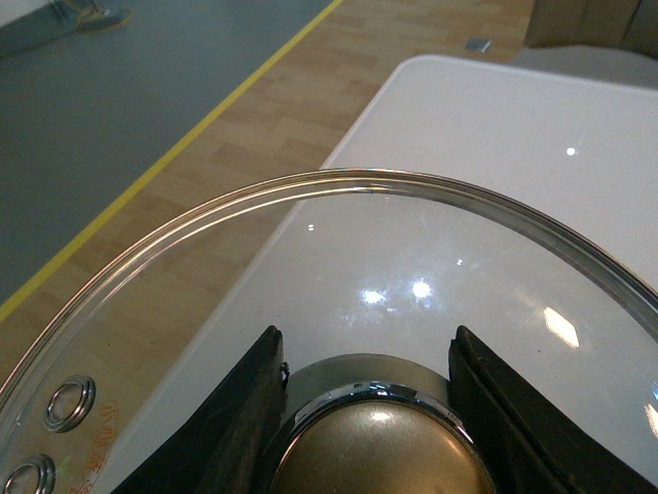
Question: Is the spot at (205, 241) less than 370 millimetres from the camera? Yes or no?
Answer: yes

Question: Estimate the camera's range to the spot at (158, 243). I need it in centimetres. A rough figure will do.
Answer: 16 centimetres

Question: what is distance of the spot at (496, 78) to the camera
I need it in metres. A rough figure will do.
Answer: 0.54 metres

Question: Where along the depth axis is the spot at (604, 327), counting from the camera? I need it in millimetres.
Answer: 152 millimetres

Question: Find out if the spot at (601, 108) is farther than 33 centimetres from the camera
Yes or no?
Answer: yes

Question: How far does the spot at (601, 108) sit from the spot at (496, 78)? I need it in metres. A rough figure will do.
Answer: 0.13 metres

